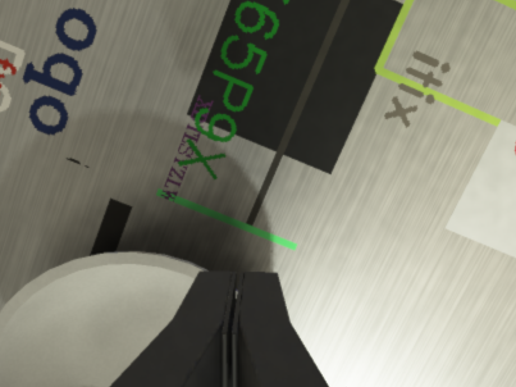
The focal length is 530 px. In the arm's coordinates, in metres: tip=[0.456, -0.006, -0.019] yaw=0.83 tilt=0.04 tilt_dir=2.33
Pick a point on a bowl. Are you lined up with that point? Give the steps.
Bowl: pixel (83, 354)
Going straight down, the gripper lands at: (247, 242)
Offset right in the picture ≈ -0.048 m
Offset up in the picture ≈ -0.035 m
Picture right, in the arm's axes = (cos(yaw), sin(yaw)) = (cos(0.83), sin(0.83)) = (0.675, 0.738)
Picture up, in the arm's axes = (-sin(yaw), cos(yaw)) = (-0.738, 0.675)
Move = offset right × picture right + offset up × picture up = -0.048 × (0.675, 0.738) + (-0.035) × (-0.738, 0.675) = (-0.007, -0.059) m
New position = tip + move = (0.456, -0.006) + (-0.007, -0.059) = (0.449, -0.065) m
Length of the move = √((-0.007)² + (-0.059)²) = 0.059 m
Lined up (within 0.02 m)? 0.059 ≥ 0.02, so no
